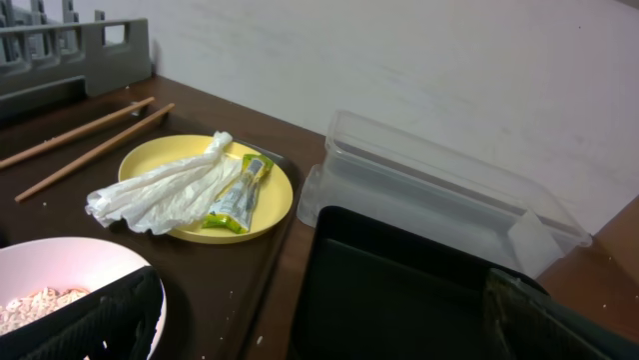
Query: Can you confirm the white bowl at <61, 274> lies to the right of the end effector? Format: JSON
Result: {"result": false}
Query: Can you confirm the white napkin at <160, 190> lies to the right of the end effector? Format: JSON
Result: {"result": false}
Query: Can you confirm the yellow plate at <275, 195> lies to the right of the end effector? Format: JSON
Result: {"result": false}
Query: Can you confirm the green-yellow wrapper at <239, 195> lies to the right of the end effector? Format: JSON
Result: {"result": false}
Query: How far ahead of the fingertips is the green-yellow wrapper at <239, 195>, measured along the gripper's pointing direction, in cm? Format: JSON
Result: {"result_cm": 23.4}
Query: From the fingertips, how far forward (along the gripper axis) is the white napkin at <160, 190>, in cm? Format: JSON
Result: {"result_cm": 19.7}
